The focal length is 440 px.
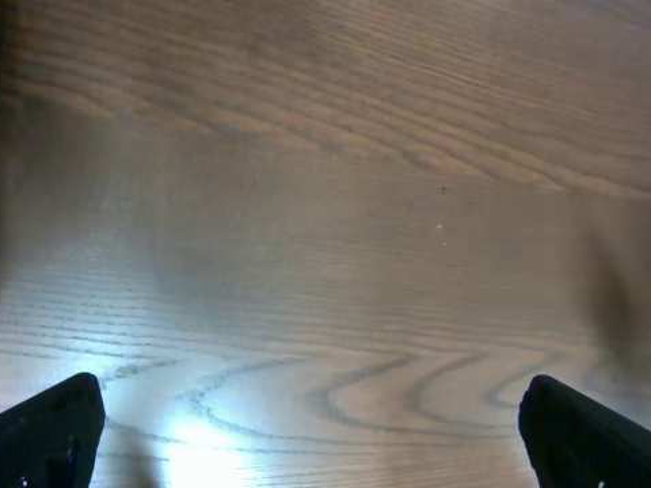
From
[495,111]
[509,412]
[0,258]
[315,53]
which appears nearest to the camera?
[0,258]

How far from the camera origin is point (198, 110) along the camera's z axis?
0.336 metres

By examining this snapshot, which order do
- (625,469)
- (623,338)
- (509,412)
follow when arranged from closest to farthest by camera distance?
(625,469), (509,412), (623,338)

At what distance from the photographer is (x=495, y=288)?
456 mm

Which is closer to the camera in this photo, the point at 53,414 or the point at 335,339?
the point at 53,414

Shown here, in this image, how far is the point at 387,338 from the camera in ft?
1.365

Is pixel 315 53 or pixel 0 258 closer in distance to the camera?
pixel 0 258

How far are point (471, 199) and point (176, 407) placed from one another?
32.6 cm

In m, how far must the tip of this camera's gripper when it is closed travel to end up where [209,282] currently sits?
0.272

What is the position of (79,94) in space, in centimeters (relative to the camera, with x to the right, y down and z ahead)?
(-17.6, -10.7, 30.5)

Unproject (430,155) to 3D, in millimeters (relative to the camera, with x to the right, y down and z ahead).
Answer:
(97, -83, 414)

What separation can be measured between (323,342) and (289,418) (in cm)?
7.3

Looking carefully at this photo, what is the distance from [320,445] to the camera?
401 mm

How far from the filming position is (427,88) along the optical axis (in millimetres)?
407

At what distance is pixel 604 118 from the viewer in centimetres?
48.9

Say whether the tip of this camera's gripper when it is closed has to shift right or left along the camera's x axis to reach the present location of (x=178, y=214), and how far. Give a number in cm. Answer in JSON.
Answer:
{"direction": "left", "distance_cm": 11.0}

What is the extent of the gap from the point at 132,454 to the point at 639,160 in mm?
602

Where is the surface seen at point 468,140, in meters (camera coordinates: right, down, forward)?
(0.137, -0.100, 0.428)

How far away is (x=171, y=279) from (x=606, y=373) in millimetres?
504

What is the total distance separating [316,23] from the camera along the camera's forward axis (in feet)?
1.192

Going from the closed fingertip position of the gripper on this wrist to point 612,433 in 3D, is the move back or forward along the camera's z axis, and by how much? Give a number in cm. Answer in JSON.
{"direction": "back", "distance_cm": 2.4}

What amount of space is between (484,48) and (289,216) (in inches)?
9.87

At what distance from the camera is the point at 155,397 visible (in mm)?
345

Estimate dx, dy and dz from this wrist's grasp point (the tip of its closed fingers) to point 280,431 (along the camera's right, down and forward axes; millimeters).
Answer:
(-36, 132, 291)

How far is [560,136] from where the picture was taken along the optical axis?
0.468 m

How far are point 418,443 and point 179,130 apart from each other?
36.7cm

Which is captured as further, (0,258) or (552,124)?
(552,124)
